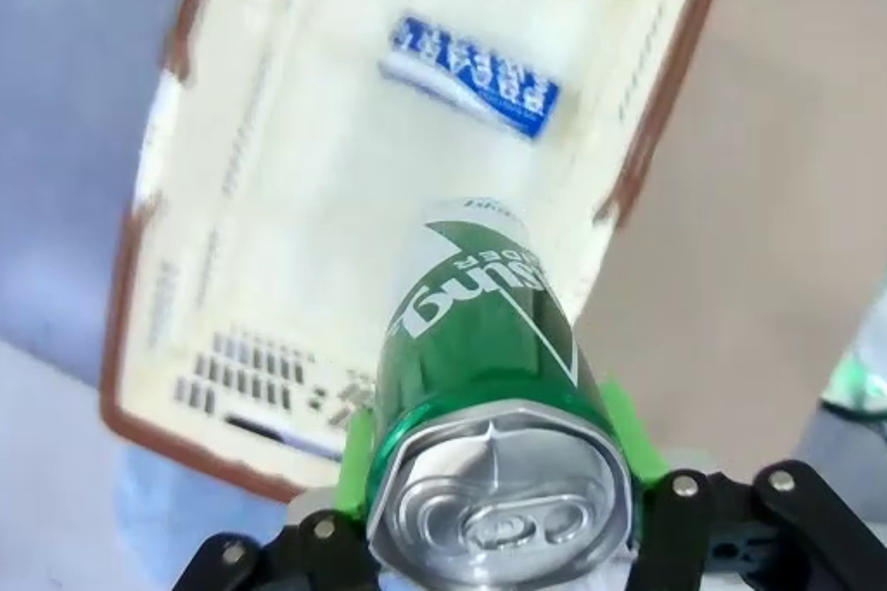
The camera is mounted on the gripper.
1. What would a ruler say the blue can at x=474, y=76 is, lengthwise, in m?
Estimated 0.127 m.
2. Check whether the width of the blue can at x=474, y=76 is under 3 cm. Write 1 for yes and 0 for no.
0
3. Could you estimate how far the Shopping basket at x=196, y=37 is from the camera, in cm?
Approximately 29.0 cm.
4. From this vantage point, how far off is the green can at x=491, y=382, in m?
About 0.110 m from the camera.
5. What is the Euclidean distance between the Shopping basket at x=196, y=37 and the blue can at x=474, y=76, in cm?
It comes to 20.6 cm.
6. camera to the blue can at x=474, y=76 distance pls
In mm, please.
That's 436 mm.
